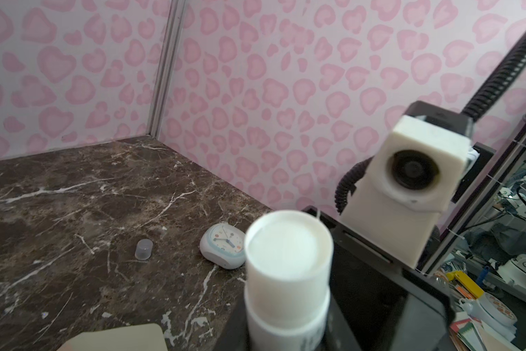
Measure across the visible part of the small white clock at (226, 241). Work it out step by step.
Physical size ≈ 8.8 cm
Opposite edges: (215, 263), (235, 227)
Apparent size = √((235 - 215)² + (263 - 227)²) = 41 px
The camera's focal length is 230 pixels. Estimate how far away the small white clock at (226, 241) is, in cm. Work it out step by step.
Distance = focal length × physical size / apparent size = 230 × 8.8 / 41 = 49.4 cm
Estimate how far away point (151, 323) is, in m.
0.350
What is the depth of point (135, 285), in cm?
38.5
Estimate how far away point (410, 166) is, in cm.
10.5
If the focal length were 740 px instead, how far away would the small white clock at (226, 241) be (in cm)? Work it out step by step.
Distance = focal length × physical size / apparent size = 740 × 8.8 / 41 = 158.8 cm
